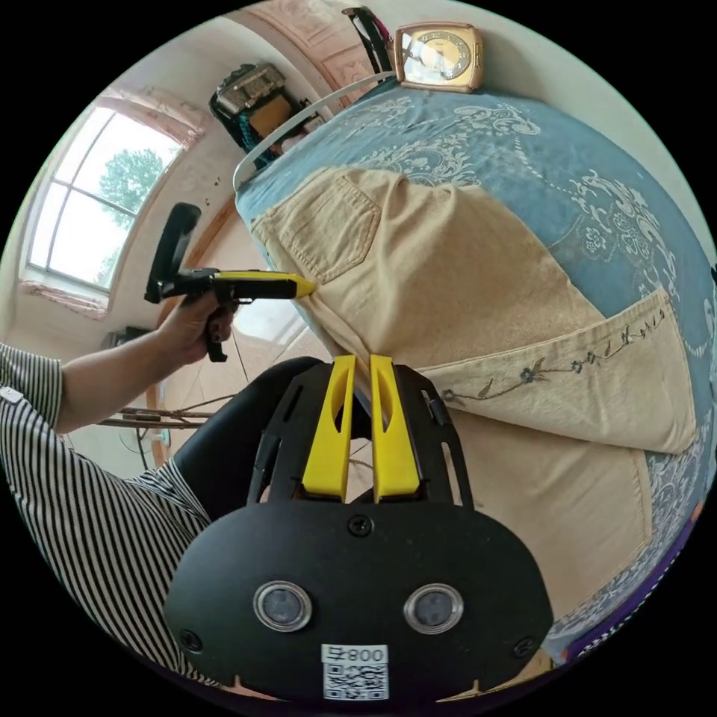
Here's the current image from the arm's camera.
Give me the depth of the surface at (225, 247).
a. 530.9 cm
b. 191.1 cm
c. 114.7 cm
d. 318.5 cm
b
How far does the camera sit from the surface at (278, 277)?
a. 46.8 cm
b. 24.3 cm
b
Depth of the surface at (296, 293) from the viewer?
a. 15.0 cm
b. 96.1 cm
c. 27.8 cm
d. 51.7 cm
c
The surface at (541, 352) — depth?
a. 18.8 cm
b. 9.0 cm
a
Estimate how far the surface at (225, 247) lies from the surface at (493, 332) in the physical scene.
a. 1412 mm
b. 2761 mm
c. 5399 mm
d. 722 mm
b
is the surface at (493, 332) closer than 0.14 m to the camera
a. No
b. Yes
a
